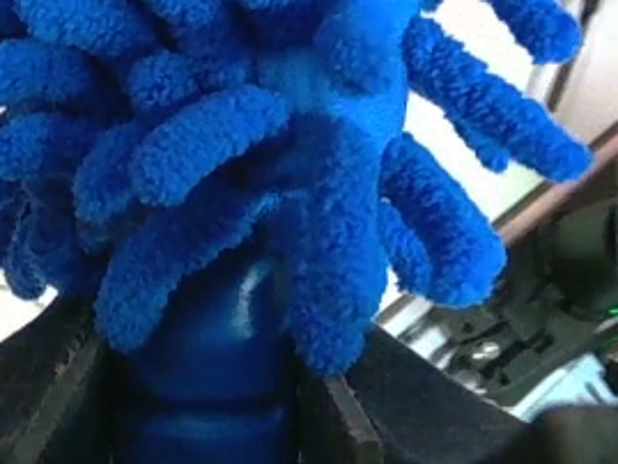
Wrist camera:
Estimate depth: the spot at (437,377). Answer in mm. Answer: Roughly 94 millimeters from the viewpoint.
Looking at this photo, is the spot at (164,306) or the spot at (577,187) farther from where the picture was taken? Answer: I think the spot at (577,187).
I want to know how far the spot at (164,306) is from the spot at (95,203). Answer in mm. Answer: ~13 millimeters
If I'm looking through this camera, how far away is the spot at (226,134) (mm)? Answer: The spot at (226,134) sits about 88 millimeters away.
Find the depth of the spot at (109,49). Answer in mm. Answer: Somewhere near 94 millimeters.
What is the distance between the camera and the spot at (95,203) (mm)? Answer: About 92 millimeters from the camera.
